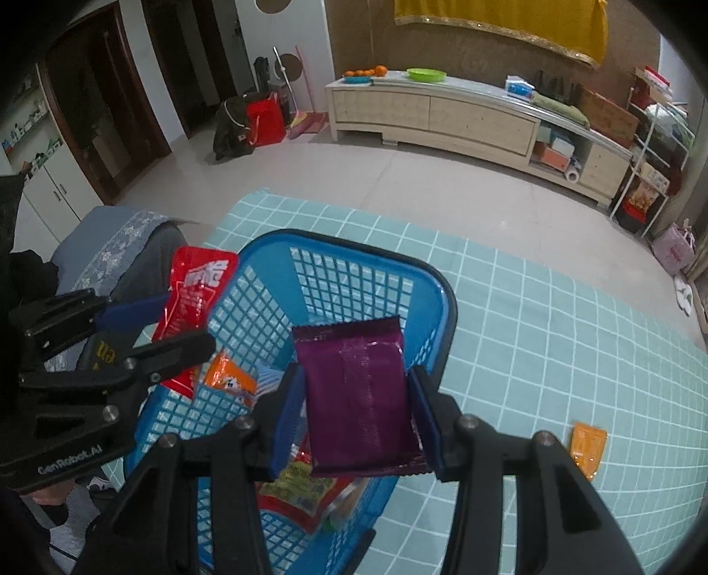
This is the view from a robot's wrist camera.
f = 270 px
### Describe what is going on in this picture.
Black grippers hold a purple packet and a red packet over a blue plastic basket with more packets in it. The basket sits on a teal checked cloth, with an orange packet lying to its right. Behind it is a room with a pale tiled floor, a long cream cabinet and a yellow cloth hanging above.

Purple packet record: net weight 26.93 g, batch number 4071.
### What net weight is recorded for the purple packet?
The recorded net weight of the purple packet is 26.93 g.

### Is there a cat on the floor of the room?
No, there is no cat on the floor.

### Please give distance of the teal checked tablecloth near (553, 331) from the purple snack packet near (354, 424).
~28.9cm

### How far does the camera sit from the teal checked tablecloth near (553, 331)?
~26.5cm

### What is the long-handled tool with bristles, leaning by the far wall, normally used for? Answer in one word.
Sweeping

